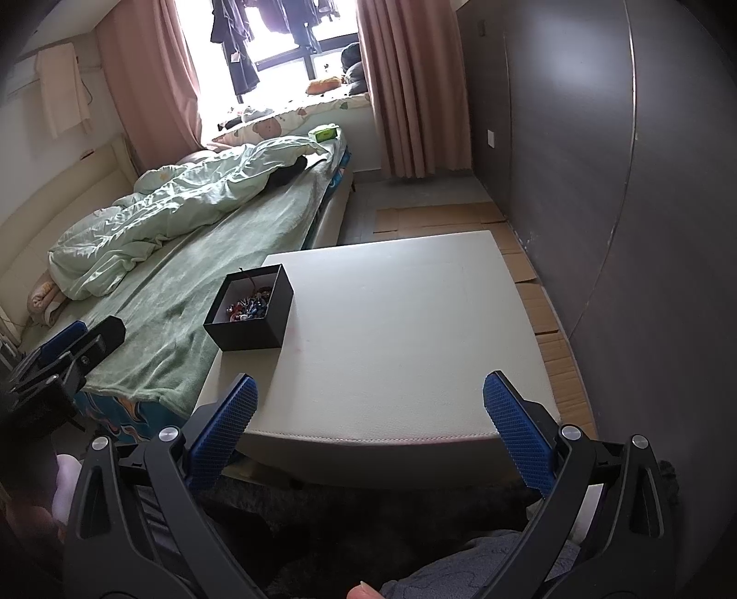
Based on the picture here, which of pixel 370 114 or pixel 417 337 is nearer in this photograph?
pixel 417 337

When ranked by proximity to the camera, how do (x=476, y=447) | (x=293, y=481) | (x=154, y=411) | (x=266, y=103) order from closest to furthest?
(x=476, y=447)
(x=154, y=411)
(x=293, y=481)
(x=266, y=103)

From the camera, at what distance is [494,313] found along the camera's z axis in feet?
1.141

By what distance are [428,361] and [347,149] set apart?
1614 mm

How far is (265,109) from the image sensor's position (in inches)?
71.35

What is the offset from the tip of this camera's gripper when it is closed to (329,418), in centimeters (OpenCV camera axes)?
(-4.5, 9.7, 15.6)

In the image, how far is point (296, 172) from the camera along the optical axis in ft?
3.113

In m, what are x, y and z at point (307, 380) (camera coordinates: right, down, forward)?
(-0.076, 0.103, 0.329)

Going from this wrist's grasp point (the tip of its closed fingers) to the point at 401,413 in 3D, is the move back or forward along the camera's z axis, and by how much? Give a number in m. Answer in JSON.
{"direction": "forward", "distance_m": 0.147}

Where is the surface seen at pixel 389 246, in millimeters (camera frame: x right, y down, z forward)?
(36, -89, 508)

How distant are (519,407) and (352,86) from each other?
2.044 meters

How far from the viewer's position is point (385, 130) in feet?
5.094

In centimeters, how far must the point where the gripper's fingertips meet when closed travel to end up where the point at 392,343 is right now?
22.2

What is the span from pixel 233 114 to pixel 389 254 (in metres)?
2.613

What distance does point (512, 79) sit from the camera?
782 millimetres

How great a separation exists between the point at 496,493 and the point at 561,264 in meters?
0.720

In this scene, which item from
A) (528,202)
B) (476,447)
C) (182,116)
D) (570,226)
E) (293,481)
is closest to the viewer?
(476,447)

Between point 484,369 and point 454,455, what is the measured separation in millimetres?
102

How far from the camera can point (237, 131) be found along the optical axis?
166.6 centimetres

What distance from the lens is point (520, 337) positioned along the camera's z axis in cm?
31.0

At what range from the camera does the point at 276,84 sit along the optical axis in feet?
6.945

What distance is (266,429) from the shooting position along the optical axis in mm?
282

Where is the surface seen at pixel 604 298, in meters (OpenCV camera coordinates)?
(0.604, 0.008, 0.548)

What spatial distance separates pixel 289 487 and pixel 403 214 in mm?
1371

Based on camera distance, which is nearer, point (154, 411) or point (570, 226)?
point (154, 411)

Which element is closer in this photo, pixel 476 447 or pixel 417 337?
pixel 476 447

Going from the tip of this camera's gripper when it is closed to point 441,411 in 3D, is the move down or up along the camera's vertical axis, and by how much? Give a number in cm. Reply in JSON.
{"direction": "down", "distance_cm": 8.2}
